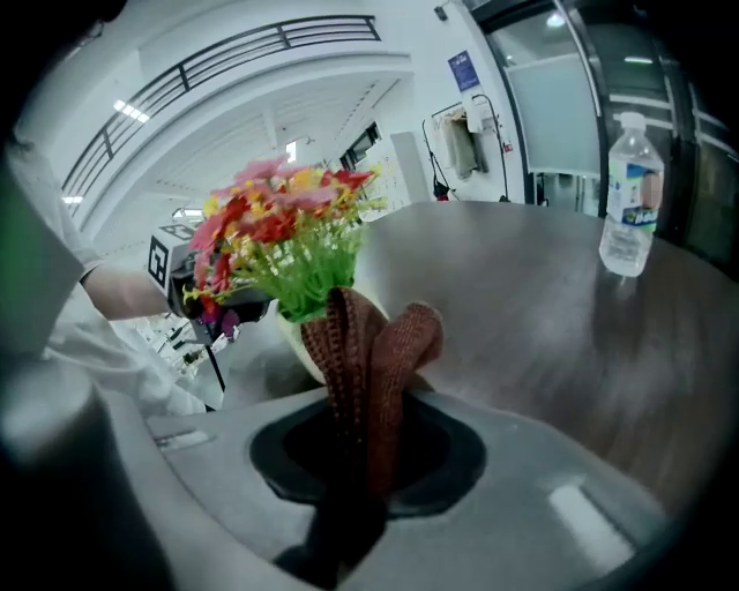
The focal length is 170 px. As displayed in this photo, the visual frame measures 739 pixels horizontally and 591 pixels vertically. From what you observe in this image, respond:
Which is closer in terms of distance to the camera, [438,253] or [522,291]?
[522,291]

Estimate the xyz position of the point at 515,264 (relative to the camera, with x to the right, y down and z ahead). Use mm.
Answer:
(206, -48, 207)

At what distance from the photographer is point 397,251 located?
383 millimetres

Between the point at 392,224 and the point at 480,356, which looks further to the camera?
the point at 392,224

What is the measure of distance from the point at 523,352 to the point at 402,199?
328.7cm

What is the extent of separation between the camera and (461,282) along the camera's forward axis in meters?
0.23

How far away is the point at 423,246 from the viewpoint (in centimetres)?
35.8

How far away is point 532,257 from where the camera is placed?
0.20m

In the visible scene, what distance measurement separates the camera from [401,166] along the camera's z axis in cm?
234.7

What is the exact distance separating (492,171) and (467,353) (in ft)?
7.96

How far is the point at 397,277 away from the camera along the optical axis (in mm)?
295

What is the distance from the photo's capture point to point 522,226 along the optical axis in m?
0.28

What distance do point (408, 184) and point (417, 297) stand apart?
3.00 m

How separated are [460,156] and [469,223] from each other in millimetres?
1799

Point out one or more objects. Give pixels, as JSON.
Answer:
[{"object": "water bottle", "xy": [629, 212]}, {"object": "flower pot", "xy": [299, 341]}, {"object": "brown knitted cloth", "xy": [367, 345]}]

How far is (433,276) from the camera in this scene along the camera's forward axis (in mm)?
259

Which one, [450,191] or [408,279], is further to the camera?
[450,191]

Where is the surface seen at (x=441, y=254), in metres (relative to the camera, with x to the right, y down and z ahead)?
(0.128, -0.081, 0.304)
